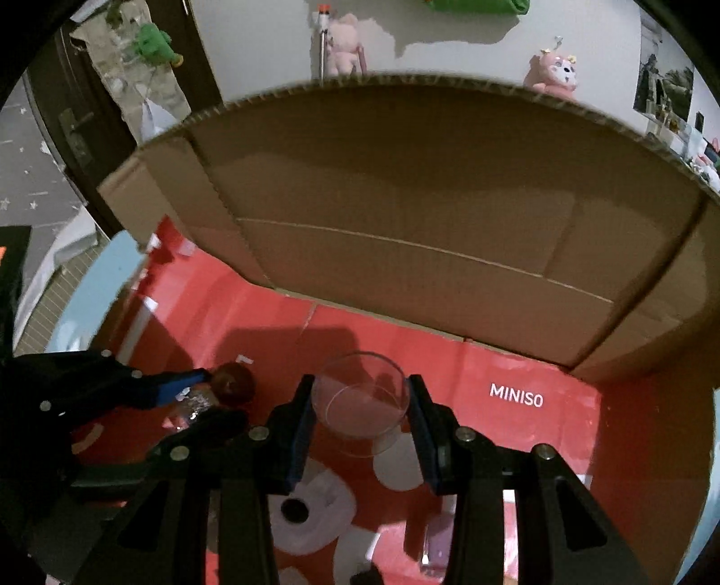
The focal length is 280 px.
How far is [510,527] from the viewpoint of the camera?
98 millimetres

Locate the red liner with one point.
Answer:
[515, 396]

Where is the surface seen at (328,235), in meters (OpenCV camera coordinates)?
(-0.016, -0.037, 0.128)

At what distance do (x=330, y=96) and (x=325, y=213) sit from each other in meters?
0.055

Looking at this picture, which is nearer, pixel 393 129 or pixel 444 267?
pixel 393 129

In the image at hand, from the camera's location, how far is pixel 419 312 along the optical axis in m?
0.152

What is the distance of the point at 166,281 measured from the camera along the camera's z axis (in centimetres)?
16.8

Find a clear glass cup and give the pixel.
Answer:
(362, 401)

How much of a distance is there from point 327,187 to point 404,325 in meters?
0.096

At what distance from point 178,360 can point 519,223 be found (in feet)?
0.696

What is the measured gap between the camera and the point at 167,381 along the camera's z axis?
0.121m

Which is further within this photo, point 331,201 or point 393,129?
point 331,201

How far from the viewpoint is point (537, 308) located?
107 millimetres

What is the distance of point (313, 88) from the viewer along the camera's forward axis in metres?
0.065

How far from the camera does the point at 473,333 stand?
0.146 metres

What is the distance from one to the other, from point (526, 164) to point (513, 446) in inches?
5.38

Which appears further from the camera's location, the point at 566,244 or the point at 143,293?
the point at 143,293

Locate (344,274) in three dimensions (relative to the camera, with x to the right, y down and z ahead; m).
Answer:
(-0.009, -0.021, 0.151)

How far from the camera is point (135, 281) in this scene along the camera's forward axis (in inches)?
5.65
